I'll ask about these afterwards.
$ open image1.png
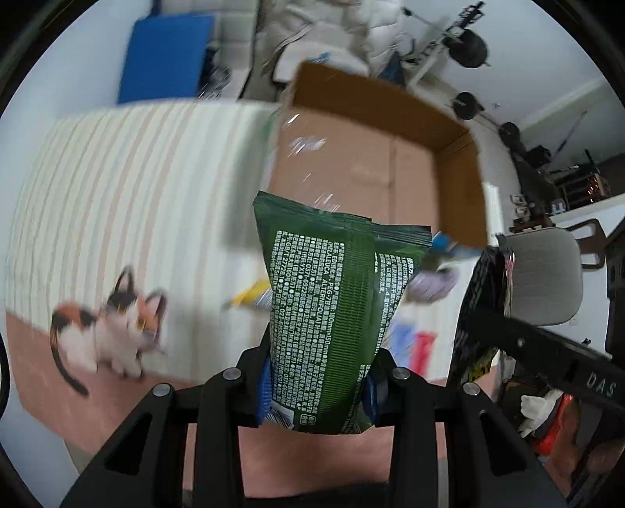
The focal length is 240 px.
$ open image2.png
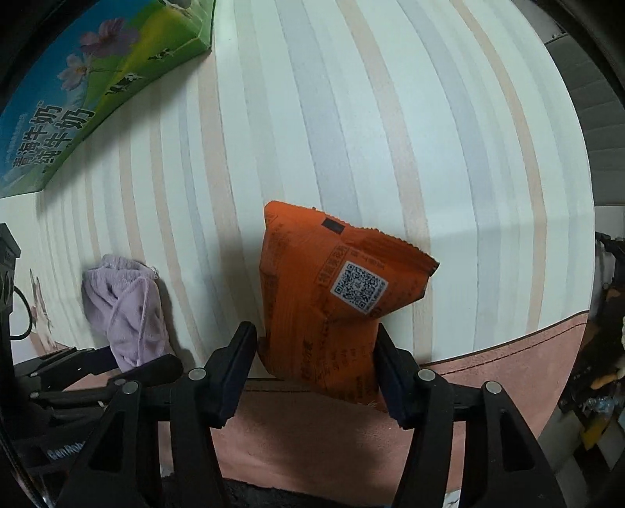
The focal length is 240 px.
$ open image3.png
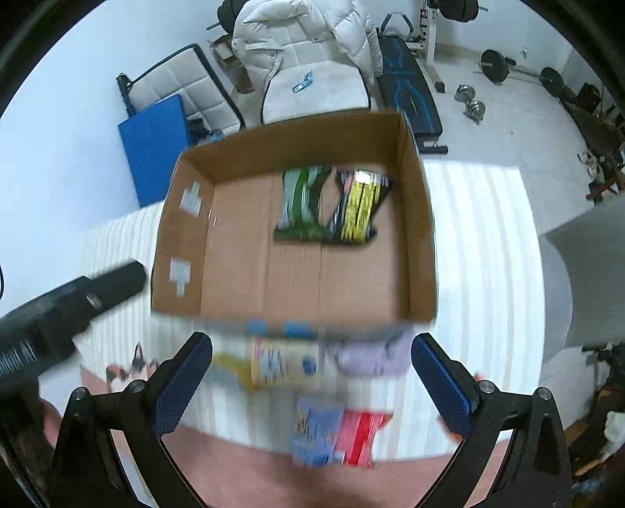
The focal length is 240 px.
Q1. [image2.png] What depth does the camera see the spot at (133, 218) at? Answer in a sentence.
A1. The spot at (133, 218) appears at a camera distance of 13.2 cm.

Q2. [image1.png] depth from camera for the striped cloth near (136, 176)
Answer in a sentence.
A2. From where the picture was taken, the striped cloth near (136, 176) is about 27.8 cm away.

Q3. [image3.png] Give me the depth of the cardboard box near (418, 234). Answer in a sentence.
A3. The z-distance from the camera to the cardboard box near (418, 234) is 24.7 cm.

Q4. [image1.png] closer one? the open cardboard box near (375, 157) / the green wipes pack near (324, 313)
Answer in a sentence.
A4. The nearer to the camera, of the open cardboard box near (375, 157) and the green wipes pack near (324, 313), is the green wipes pack.

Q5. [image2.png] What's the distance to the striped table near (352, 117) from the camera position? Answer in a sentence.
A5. The z-distance from the camera to the striped table near (352, 117) is 10.1 cm.

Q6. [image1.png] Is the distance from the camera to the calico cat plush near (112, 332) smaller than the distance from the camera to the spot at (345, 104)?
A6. Yes

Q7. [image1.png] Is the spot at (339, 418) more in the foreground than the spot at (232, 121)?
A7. Yes

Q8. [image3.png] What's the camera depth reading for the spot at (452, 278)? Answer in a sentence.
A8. The camera depth at the spot at (452, 278) is 29.2 cm.

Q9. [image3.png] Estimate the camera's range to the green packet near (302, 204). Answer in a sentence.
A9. The depth of the green packet near (302, 204) is 30.0 cm.

